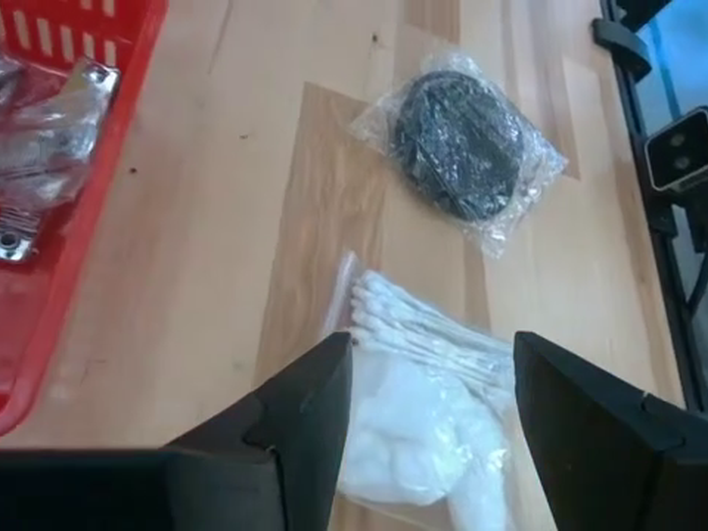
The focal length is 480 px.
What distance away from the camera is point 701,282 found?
0.280 metres

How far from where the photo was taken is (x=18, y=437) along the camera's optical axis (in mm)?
152

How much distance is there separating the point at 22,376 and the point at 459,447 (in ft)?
0.444

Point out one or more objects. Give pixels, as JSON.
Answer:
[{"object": "clear-wrapped white packet", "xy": [416, 387]}]

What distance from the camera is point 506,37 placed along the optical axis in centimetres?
32.4

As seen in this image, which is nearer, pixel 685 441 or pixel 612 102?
pixel 685 441

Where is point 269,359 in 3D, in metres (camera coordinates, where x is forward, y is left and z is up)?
(0.186, 0.032, -0.036)

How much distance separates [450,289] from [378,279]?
0.044 meters

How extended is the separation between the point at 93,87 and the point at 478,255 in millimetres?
181

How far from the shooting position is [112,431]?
0.160 m

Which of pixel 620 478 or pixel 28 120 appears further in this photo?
pixel 28 120

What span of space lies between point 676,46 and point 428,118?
2925mm

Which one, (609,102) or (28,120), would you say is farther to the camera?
(609,102)

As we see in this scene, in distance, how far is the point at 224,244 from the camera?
198 mm

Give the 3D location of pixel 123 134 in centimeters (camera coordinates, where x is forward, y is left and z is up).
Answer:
(14.5, 6.7, 3.8)

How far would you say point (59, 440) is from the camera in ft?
0.509

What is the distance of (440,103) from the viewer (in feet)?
0.864

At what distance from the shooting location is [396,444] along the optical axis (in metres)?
0.166
